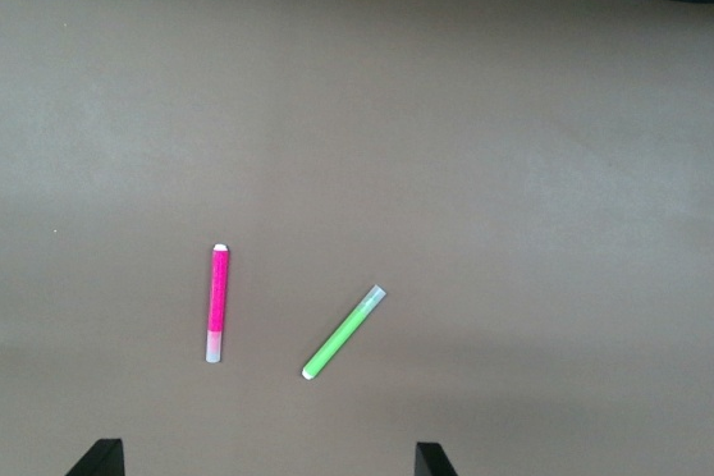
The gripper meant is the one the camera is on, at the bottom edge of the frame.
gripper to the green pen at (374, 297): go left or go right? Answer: right
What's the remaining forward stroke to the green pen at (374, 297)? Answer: about 39.1 centimetres
